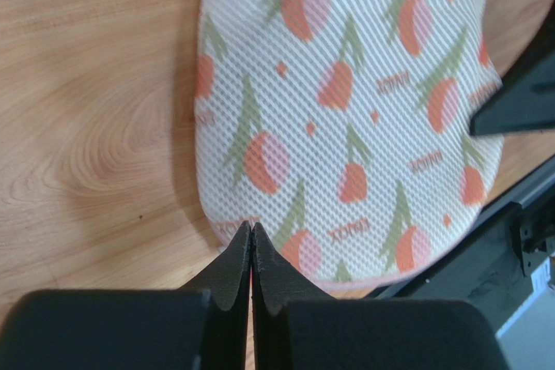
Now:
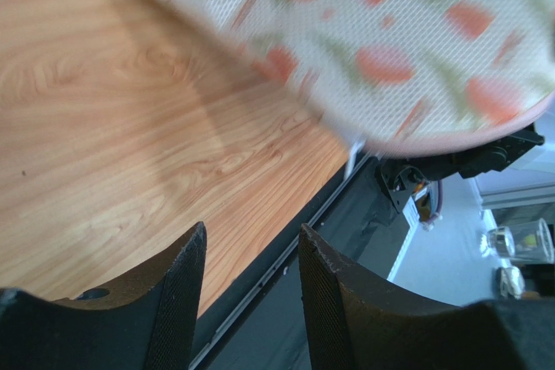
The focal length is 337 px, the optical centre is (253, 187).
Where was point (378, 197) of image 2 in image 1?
[505, 254]
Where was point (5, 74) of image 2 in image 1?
[138, 112]
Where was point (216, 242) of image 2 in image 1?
hidden
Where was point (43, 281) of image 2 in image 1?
hidden
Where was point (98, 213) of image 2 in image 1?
[201, 259]
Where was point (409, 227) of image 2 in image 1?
[532, 291]
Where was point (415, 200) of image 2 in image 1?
[552, 257]
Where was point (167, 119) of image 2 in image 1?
hidden
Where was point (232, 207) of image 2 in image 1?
hidden
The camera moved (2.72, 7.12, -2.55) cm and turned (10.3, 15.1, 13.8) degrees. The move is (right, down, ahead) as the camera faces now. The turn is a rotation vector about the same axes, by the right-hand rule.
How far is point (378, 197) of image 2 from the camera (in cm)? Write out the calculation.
Match in image 1: (505, 254)
Lens distortion: small
Without the rotation = (505, 254) rotated by (-10.3, -15.1, -13.8) degrees = (407, 258)
Parallax in y = 258 − 197 = 61 px
Pixels from centre = 258 − 187 = 71 px
Depth = (focal length × move down − pixels from centre × move ahead) ÷ parallax = (337 × 7.12 − 71 × (-2.55)) ÷ 61 = (2399.44 − (-181.05)) ÷ 61 = 2580.49 ÷ 61 = 42.3 cm
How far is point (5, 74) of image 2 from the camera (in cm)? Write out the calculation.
Match in image 1: (138, 112)
Lens distortion: small
Without the rotation = (138, 112) rotated by (-10.3, -15.1, -13.8) degrees = (20, 212)
Parallax in y = 212 − 74 = 138 px
Pixels from centre = 212 − 187 = 25 px
Depth = (focal length × move down − pixels from centre × move ahead) ÷ parallax = (337 × 7.12 − 25 × (-2.55)) ÷ 138 = (2399.44 − (-63.75)) ÷ 138 = 2463.19 ÷ 138 = 17.8 cm
